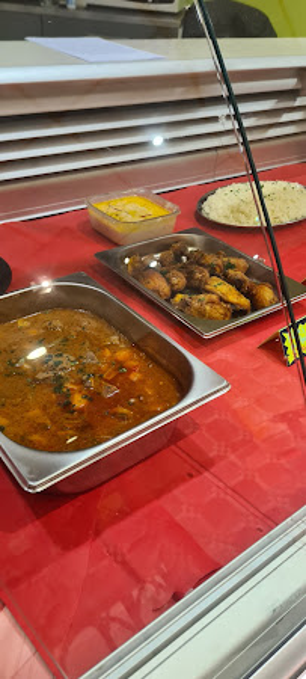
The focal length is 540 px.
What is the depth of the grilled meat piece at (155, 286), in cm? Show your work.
Edges: (139, 276), (170, 296)
Real size ≈ 9.1 cm
Size in pixels = sqrt((170 - 139)^2 + (296 - 276)^2) = 37 px
Depth = focal length * real size / size in pixels = 540 * 9.1 / 37 = 132.8 cm
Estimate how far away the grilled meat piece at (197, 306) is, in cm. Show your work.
Edges: (171, 302), (231, 309)
Real size ≈ 14.2 cm
Size in pixels = sqrt((231 - 171)^2 + (309 - 302)^2) = 60 px
Depth = focal length * real size / size in pixels = 540 * 14.2 / 60 = 127.8 cm
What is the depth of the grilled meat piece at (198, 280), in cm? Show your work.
Edges: (195, 264), (195, 292)
Real size ≈ 6.9 cm
Size in pixels = 292 - 264 = 28 px
Depth = focal length * real size / size in pixels = 540 * 6.9 / 28 = 133.1 cm
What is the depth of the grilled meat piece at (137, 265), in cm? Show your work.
Edges: (136, 255), (136, 276)
Real size ≈ 5.3 cm
Size in pixels = 276 - 255 = 21 px
Depth = focal length * real size / size in pixels = 540 * 5.3 / 21 = 136.3 cm
